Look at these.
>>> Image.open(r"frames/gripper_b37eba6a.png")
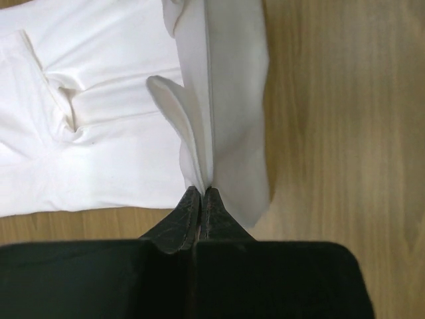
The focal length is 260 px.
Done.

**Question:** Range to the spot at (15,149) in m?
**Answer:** About 0.350 metres.

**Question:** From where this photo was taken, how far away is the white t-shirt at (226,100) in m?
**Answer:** Approximately 0.203 metres.

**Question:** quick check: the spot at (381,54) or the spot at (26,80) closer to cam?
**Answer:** The closer one is the spot at (381,54).

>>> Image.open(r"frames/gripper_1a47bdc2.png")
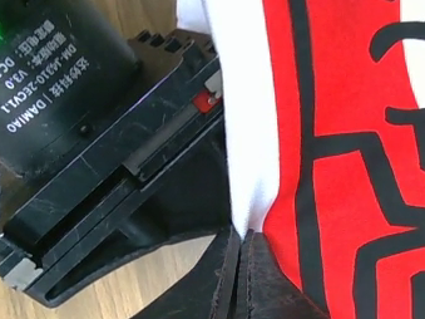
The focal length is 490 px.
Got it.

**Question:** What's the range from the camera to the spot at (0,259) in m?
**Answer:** Close to 0.152 metres.

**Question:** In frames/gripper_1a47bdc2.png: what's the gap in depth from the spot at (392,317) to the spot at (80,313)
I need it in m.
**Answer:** Approximately 0.060 metres.

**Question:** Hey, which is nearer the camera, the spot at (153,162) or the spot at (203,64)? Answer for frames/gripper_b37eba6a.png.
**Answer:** The spot at (203,64) is closest.

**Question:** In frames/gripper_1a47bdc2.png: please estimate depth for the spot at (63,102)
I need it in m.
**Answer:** Roughly 0.151 metres from the viewpoint.

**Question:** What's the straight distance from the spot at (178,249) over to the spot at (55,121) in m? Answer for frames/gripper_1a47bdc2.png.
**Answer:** Around 0.111 metres.

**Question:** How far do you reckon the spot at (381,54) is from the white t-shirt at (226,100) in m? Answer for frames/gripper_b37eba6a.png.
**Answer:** I get 0.138 metres.

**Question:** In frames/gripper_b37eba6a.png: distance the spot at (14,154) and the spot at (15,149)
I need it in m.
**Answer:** My estimate is 0.007 metres.

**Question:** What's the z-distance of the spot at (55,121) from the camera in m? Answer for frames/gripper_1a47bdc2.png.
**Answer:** I'd estimate 0.152 metres.

